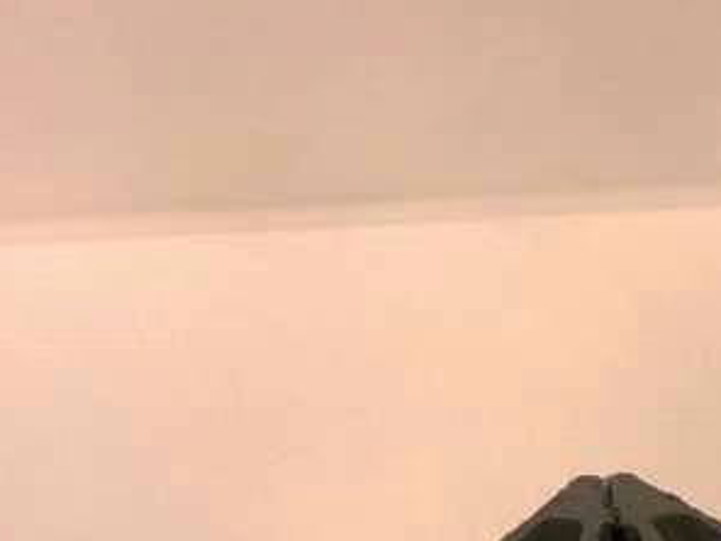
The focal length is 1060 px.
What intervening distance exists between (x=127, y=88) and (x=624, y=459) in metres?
0.326

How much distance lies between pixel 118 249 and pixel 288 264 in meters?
0.099

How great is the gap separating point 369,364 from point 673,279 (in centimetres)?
18.9

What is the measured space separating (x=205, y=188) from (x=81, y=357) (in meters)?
0.120

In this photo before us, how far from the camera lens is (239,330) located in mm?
599

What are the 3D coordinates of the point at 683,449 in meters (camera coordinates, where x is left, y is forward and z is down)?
(-0.167, 0.523, 0.092)

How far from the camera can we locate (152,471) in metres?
0.534

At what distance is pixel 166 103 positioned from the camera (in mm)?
599

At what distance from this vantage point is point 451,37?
0.573 m

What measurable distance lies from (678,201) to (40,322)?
0.381 m

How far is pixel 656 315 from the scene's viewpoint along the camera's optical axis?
23.19 inches

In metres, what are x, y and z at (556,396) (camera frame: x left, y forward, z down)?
(-0.105, 0.553, 0.067)

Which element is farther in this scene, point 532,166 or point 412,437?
point 532,166

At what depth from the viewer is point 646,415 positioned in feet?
1.772

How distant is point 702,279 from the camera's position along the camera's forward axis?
60.9 centimetres

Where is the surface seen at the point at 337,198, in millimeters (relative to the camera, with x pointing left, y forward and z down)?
(11, 645, -42)

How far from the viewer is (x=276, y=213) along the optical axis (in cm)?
65.0

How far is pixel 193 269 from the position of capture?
63.4 centimetres

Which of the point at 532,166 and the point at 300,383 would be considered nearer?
the point at 300,383

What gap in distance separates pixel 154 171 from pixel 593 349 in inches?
10.53
